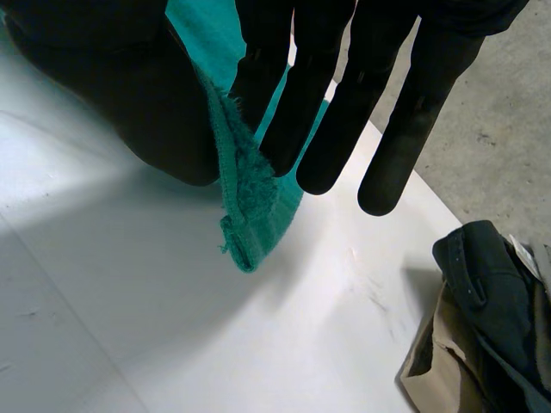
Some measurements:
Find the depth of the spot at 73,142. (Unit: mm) 155 mm
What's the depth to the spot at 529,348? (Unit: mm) 187 mm
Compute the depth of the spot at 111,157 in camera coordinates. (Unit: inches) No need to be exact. 6 in
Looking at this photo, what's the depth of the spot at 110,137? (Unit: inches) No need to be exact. 7 in
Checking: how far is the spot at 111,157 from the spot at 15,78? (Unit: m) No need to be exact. 0.06 m
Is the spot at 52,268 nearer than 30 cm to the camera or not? Yes
